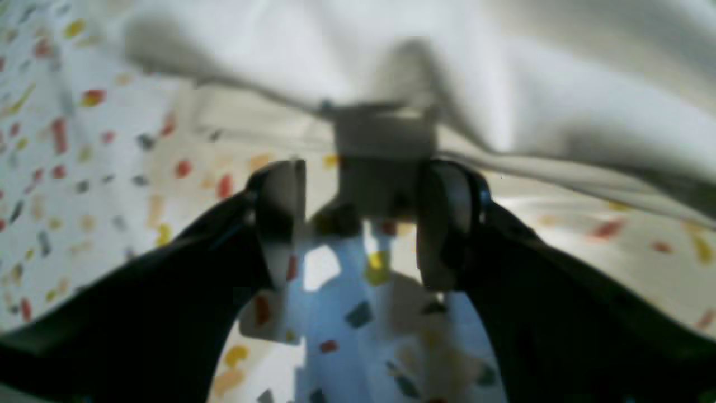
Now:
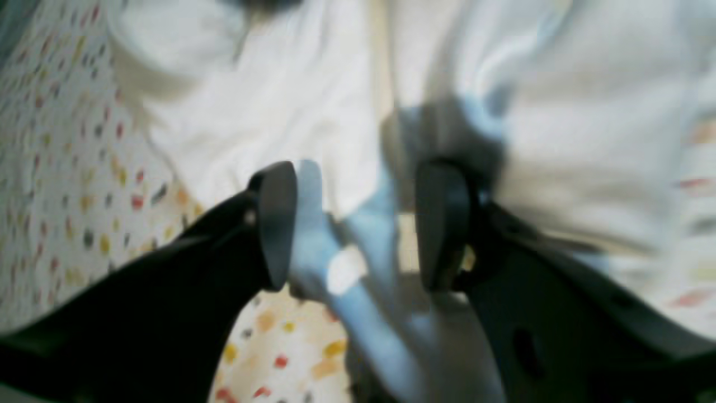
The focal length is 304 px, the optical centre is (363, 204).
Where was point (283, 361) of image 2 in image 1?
hidden
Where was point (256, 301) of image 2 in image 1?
hidden
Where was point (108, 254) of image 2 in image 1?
out of view
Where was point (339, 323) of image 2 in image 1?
hidden
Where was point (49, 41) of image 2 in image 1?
out of view
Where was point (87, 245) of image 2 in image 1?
out of view
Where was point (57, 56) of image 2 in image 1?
out of view
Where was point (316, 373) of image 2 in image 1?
hidden
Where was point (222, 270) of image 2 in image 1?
on the gripper
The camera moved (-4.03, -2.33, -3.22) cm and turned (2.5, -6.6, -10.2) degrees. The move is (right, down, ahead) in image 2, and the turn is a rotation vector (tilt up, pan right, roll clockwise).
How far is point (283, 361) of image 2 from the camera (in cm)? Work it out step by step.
Match in image 1: hidden, so can't triangulate
Depth ≈ 17.6 cm
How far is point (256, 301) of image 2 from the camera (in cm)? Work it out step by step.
Match in image 1: hidden, so can't triangulate
Depth ≈ 18.4 cm
